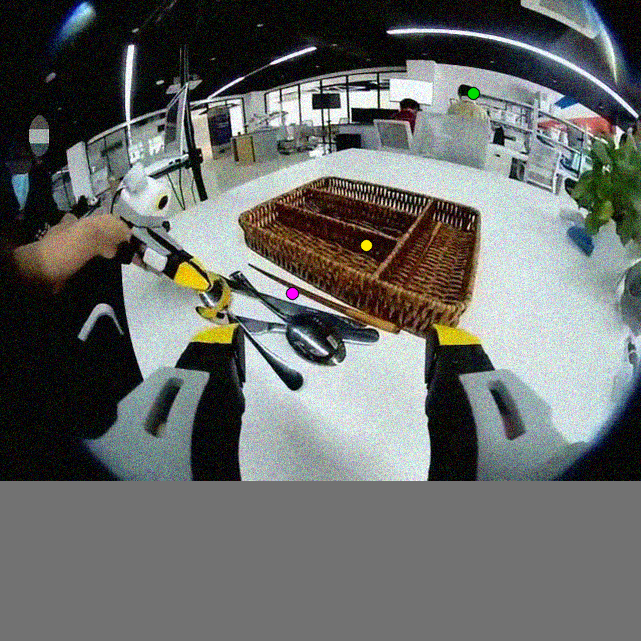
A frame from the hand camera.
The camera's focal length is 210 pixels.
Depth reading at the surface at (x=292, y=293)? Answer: Around 25.4 cm
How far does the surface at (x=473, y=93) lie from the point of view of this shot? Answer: Around 145.1 cm
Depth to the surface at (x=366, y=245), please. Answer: Around 29.1 cm
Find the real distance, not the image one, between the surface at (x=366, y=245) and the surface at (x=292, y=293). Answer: Around 11.8 cm
